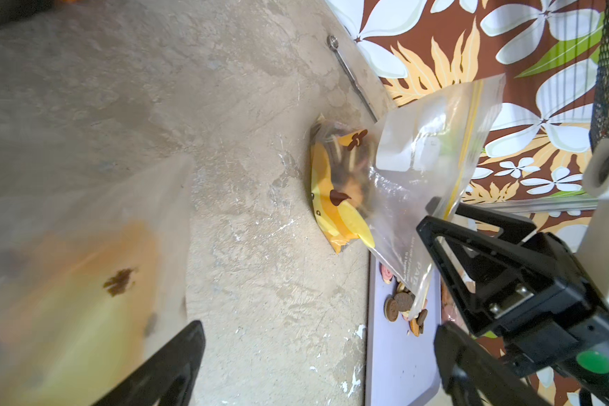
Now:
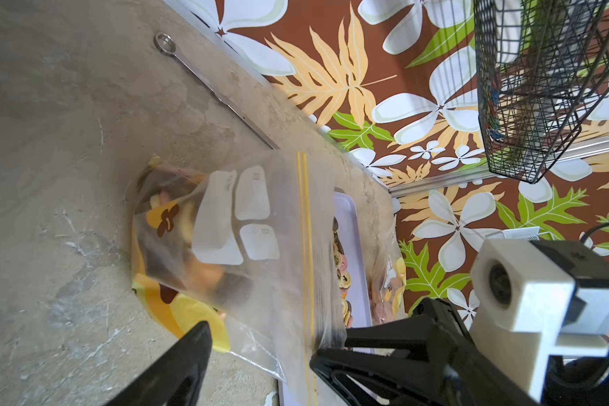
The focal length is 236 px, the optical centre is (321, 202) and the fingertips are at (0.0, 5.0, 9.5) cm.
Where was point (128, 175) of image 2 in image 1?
[307, 124]
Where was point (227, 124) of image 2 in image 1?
[357, 107]
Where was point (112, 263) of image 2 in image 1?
[295, 177]
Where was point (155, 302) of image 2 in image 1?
[326, 203]
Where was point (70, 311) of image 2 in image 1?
[276, 196]
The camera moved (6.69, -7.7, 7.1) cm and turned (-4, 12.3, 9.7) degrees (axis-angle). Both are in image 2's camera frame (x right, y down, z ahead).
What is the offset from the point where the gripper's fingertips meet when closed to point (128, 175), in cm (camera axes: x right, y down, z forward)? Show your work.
Same point in image 1: (307, 124)
Lens distortion: small
Without the rotation = (307, 124) rotated by (4, -12.3, -9.7) degrees = (238, 110)
Parallax in x = 238 - 128 = 110 px
Pixels from centre = 238 - 321 = -83 px
Depth = (focal length * move right - pixels from centre * move ahead) / parallax = (236 * 6.69 - (-83) * 7.1) / 110 = (1578.84 - (-589.3)) / 110 = 2168.14 / 110 = 19.7 cm
Right of the camera: about -16.2 cm
Down from the camera: about -2.1 cm
From the fingertips = (right, down, depth) - fingertips = (-16.2, -2.1, 19.7) - (0.0, 5.0, 9.5) = (-16.2, -7.1, 10.2) cm
Would closing now pinch that exact spot? no
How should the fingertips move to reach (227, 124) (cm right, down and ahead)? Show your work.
Same point in image 1: (357, 107)
Lens distortion: small
Without the rotation = (357, 107) rotated by (4, -12.3, -9.7) degrees = (288, 87)
Parallax in x = 288 - 227 = 61 px
Pixels from centre = 288 - 321 = -33 px
Depth = (focal length * move right - pixels from centre * move ahead) / parallax = (236 * 6.69 - (-33) * 7.1) / 61 = (1578.84 - (-234.3)) / 61 = 1813.14 / 61 = 29.7 cm
Right of the camera: about -11.9 cm
Down from the camera: about -9.1 cm
From the fingertips = (right, down, depth) - fingertips = (-11.9, -9.1, 29.7) - (0.0, 5.0, 9.5) = (-11.9, -14.1, 20.2) cm
Would closing now pinch that exact spot? no
